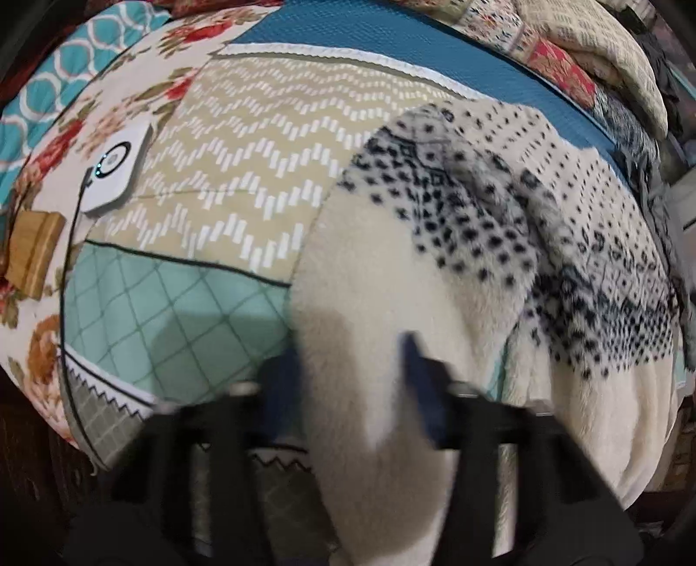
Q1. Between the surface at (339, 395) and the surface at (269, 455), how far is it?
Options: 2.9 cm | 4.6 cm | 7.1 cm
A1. 4.6 cm

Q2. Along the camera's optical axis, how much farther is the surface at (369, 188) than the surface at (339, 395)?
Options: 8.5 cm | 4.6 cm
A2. 4.6 cm

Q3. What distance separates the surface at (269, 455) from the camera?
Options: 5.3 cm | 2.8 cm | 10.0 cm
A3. 10.0 cm

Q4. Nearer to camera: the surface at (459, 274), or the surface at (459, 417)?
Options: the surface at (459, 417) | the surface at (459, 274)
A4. the surface at (459, 417)

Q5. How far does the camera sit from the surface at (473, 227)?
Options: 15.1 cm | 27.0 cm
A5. 15.1 cm

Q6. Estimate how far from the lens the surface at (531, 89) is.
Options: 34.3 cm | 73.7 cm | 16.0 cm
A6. 34.3 cm

